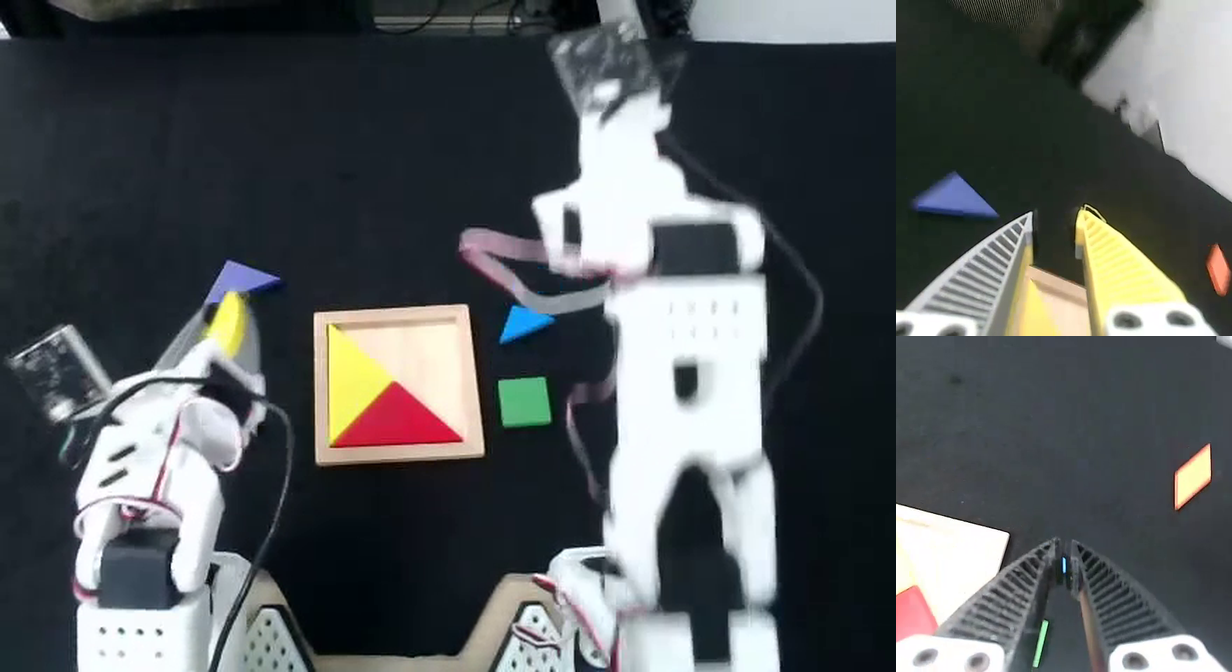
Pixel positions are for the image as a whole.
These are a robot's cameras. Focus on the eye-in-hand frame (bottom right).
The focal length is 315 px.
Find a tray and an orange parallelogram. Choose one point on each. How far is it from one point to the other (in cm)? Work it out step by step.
Tray: at (949, 547), depth ~ 26.8 cm
Orange parallelogram: at (1193, 475), depth ~ 31.4 cm
Difference in the image plane ~ 23.0 cm
Depth difference = 31.4 - 26.8 = 4.6 cm
Total distance = sqrt(difference in the image plane**2 + depth difference**2) = sqrt(23.0**2 + 4.6**2) = 23.5 cm
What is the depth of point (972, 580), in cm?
26.6
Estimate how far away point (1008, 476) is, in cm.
28.8
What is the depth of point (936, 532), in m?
0.27
